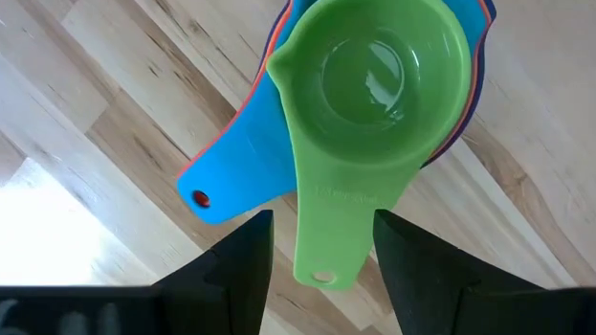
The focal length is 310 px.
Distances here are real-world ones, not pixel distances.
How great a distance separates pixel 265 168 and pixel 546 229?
179 mm

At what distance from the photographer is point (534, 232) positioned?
0.186 meters

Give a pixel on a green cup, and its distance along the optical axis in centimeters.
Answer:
[380, 78], 11.4 centimeters

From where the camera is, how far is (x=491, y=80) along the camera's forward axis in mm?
165

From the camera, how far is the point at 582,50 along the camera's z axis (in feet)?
0.513

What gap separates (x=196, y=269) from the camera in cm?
6.3

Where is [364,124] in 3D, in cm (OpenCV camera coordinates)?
(2.6, -1.6, 11.9)

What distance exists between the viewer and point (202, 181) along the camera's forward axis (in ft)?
0.447

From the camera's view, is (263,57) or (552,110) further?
(552,110)

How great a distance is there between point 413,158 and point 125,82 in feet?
0.570

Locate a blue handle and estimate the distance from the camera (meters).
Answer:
[234,178], 0.130 meters

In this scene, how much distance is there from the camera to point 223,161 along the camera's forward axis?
0.128 meters

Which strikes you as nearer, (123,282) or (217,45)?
(217,45)

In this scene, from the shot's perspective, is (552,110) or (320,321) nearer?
(552,110)

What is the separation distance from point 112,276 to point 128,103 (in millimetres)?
133

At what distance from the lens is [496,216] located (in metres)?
0.186

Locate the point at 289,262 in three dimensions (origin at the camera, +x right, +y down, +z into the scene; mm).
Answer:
(-6, 65, 212)

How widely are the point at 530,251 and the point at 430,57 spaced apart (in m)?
0.160

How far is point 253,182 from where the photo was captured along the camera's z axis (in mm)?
127
